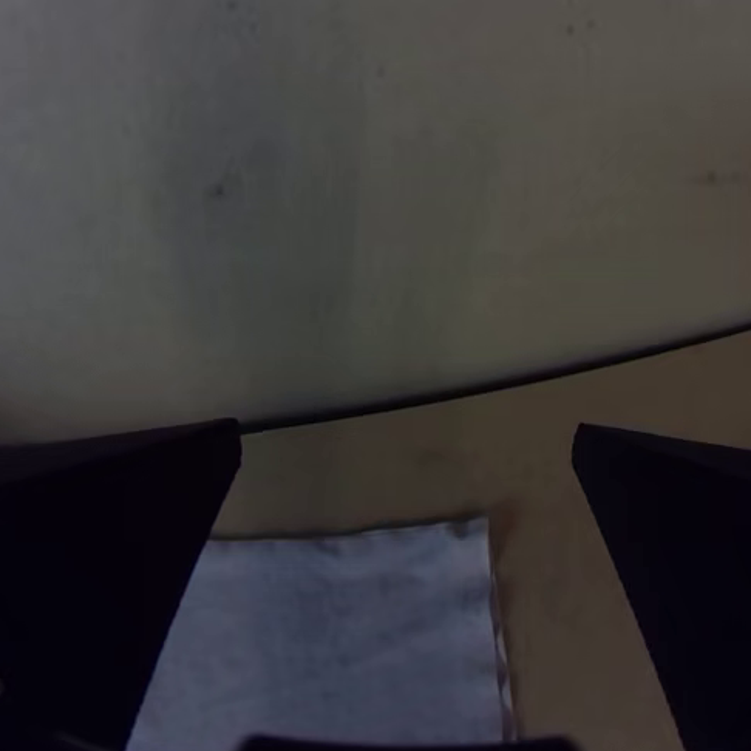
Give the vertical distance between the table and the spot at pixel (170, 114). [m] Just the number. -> 0.227
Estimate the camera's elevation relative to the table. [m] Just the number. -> 0.314
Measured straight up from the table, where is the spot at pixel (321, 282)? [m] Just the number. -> 0.112
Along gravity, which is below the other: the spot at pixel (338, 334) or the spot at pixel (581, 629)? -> spot at pixel (581, 629)
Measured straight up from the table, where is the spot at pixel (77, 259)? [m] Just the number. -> 0.165
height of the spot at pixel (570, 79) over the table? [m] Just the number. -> 0.207
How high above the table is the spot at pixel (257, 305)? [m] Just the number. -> 0.104
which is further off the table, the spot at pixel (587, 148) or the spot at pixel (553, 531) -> spot at pixel (587, 148)
